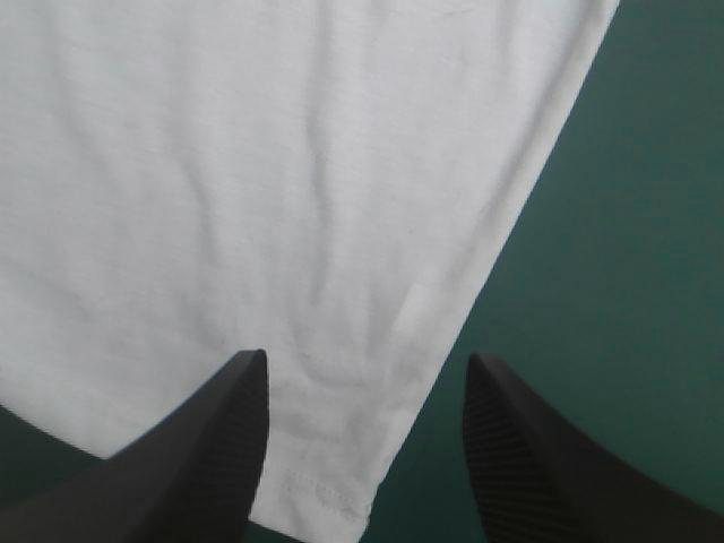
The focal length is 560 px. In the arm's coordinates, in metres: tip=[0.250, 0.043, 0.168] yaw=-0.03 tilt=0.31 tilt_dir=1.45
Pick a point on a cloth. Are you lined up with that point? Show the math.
Cloth: pixel (295, 180)
Spot straight below the gripper: (356, 319)
Offset right in the picture ≈ -0.023 m
Offset up in the picture ≈ 0.051 m
Picture right, in the arm's axes = (cos(yaw), sin(yaw)) = (cos(-0.03), sin(-0.03)) = (1.000, -0.030)
Picture up, in the arm's axes = (-sin(yaw), cos(yaw)) = (0.030, 1.000)
Move = offset right × picture right + offset up × picture up = -0.023 × (1.000, -0.030) + 0.051 × (0.030, 1.000) = (-0.021, 0.052) m
New position = tip + move = (0.250, 0.043) + (-0.021, 0.052) = (0.229, 0.095) m
Distance to move = √((-0.021)² + 0.052²) = 0.056 m
Lined up (within 0.02 m)? 0.056 ≥ 0.02, so no
